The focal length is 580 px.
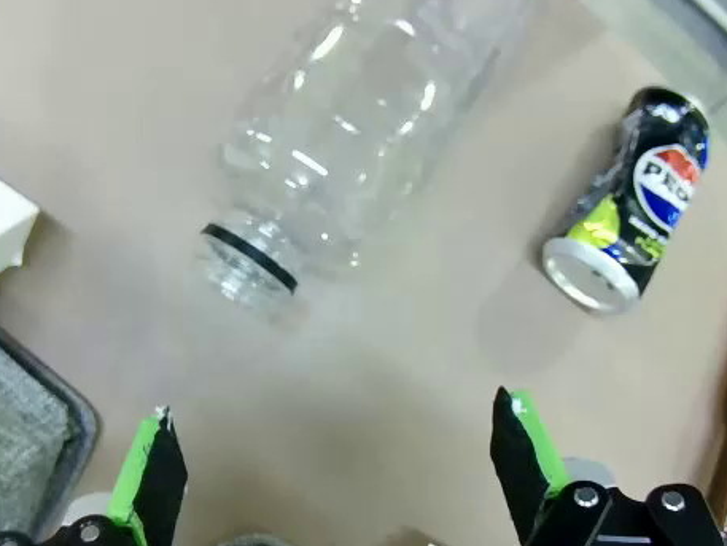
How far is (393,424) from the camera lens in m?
0.25

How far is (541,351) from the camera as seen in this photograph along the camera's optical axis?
0.891 feet

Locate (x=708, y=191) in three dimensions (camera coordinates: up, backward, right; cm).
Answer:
(4.9, -30.8, 21.1)

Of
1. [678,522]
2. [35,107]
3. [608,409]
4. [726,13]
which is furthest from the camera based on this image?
[726,13]

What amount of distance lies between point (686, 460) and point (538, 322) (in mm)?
131

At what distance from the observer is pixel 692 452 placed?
286 millimetres

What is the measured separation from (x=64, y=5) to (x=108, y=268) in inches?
5.48

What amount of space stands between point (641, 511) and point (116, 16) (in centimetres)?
28.7

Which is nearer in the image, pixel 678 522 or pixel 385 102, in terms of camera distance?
pixel 678 522

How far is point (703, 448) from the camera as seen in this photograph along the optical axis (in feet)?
0.94

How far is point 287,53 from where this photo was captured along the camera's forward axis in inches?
10.33

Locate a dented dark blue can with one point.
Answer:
[627, 199]

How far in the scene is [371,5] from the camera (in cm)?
27.4

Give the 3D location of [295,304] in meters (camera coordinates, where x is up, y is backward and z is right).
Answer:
(-0.014, -0.250, -0.030)

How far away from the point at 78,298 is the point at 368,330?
12.9cm

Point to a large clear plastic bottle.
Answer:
(373, 97)

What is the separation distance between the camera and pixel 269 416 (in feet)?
0.80

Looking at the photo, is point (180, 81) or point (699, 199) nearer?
point (180, 81)

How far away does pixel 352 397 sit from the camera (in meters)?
0.25
